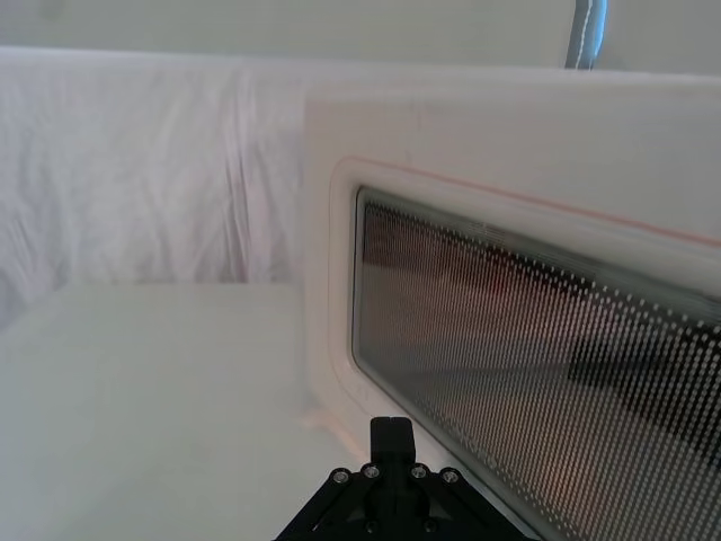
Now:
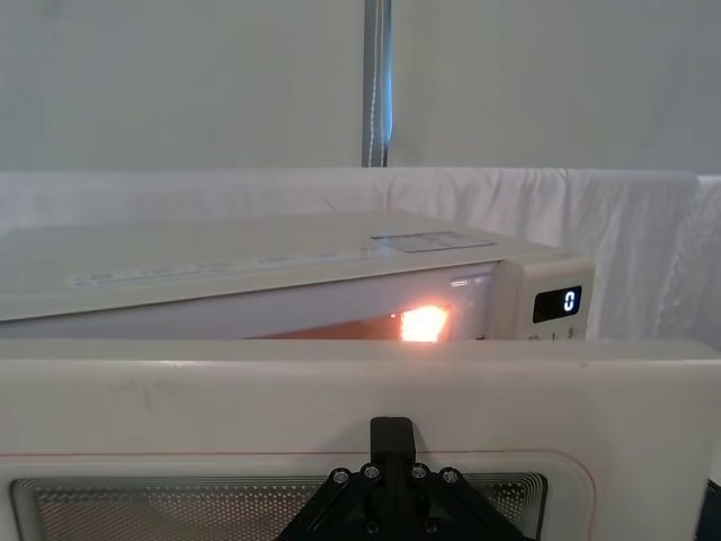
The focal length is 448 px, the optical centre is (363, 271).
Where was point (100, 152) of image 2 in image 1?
[337, 58]
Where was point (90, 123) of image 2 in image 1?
[333, 32]
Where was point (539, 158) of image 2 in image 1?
out of view
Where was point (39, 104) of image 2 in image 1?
[299, 15]
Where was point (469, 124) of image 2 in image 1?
[693, 38]
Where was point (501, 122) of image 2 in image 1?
out of view
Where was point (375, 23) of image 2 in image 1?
out of view
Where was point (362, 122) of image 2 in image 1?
[570, 35]
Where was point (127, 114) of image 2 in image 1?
[362, 24]
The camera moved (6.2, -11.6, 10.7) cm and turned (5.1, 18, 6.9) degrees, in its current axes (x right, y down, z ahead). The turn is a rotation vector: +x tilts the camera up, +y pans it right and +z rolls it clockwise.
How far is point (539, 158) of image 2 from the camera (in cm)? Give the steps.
Match in image 1: out of view, so can't triangulate
Depth ≈ 107.2 cm
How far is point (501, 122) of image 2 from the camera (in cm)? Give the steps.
Match in image 1: out of view, so can't triangulate
Depth ≈ 100.4 cm
